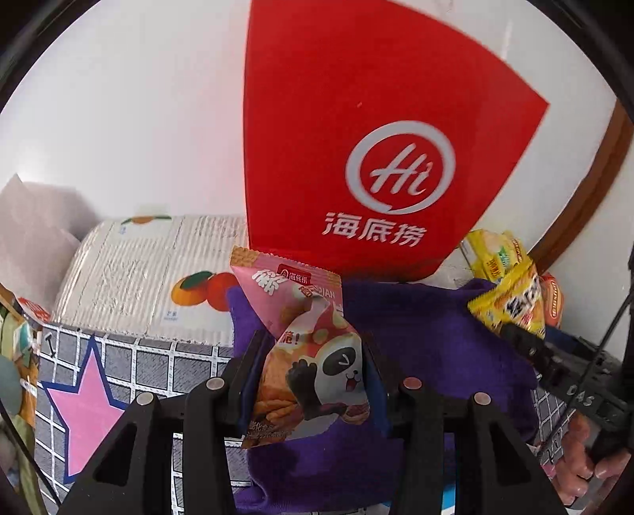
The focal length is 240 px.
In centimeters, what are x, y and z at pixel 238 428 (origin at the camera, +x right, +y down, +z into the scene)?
(-2.3, 4.8, 6.3)

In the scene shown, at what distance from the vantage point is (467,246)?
0.342 meters

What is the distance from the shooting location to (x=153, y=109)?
0.591 feet

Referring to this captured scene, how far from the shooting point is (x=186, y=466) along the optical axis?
0.130ft

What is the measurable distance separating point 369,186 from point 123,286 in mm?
285

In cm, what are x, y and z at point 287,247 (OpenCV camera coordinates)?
(-2.5, -2.6, 23.1)

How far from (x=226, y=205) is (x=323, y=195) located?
0.184 meters

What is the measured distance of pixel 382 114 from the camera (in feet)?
0.394

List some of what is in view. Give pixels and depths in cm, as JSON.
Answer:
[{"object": "purple cloth", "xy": [427, 336], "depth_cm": 25.1}, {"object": "grey grid-pattern mat", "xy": [158, 368], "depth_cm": 18.5}, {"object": "panda", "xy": [317, 365], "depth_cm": 8.6}, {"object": "tall red paper bag", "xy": [356, 139], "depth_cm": 13.7}, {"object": "yellow packet", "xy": [511, 305], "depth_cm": 14.3}]

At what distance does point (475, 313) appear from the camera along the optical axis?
0.176m

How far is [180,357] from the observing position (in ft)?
0.643

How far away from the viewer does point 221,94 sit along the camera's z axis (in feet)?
0.614

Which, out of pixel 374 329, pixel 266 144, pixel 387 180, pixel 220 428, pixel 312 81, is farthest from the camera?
pixel 374 329

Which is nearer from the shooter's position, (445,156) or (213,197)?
(445,156)

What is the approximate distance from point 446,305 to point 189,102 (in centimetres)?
37.2

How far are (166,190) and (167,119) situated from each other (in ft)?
0.340

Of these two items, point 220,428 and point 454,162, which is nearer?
point 220,428

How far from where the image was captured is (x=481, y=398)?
61 millimetres
